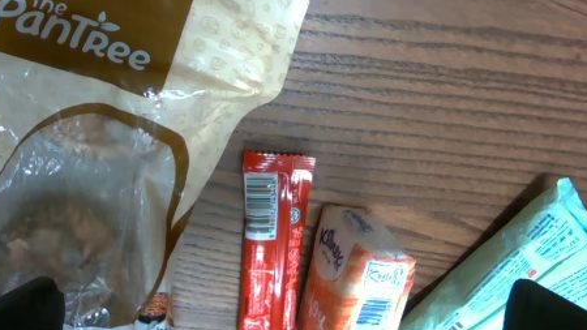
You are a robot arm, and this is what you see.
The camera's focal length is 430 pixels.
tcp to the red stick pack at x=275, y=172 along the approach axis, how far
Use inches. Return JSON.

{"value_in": 4}

